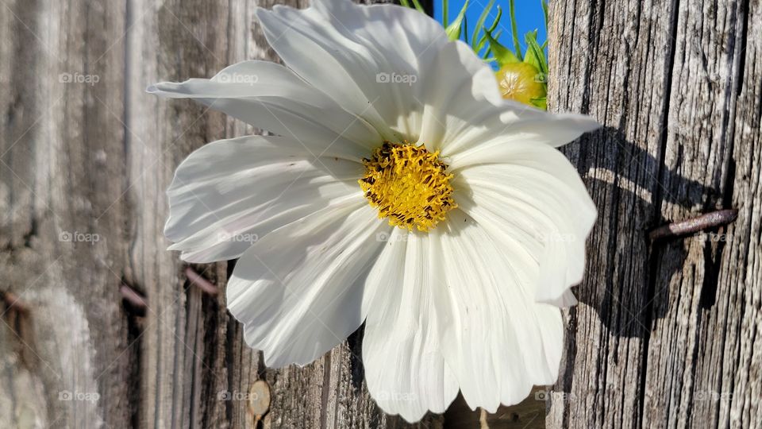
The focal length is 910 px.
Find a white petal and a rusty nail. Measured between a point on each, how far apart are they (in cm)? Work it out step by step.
White petal: at (275, 104), depth ≈ 15.4 cm
Rusty nail: at (694, 224), depth ≈ 15.1 cm
Difference in the image plane ≈ 7.3 cm
Depth difference = 15.4 - 15.1 = 0.3 cm
Total distance = √(difference in the image plane² + depth difference²) = √(7.3² + 0.3²) = 7.3 cm
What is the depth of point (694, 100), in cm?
15.2
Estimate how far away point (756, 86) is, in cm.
14.7
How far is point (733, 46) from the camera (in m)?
0.148
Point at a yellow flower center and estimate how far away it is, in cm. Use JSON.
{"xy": [408, 186], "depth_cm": 16.1}
